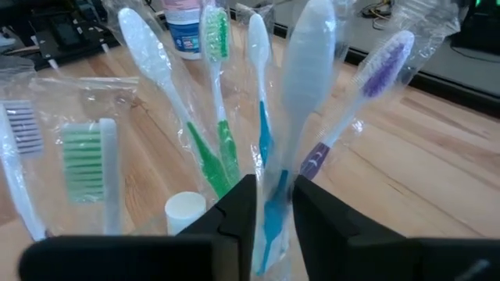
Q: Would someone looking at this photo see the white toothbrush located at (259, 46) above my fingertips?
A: Yes.
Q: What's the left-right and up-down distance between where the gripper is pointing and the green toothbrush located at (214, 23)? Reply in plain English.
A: 0.030 metres left and 0.068 metres up, then it's aligned.
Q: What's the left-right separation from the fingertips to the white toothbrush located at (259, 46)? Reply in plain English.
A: Maybe 0.005 metres left.
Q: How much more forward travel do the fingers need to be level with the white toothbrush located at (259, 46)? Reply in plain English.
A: Approximately 0.069 metres.
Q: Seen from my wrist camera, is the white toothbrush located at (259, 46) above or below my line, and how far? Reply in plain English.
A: 0.056 metres up in the tool frame.
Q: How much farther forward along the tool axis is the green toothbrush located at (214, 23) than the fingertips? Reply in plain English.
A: The green toothbrush located at (214, 23): 0.054 metres.
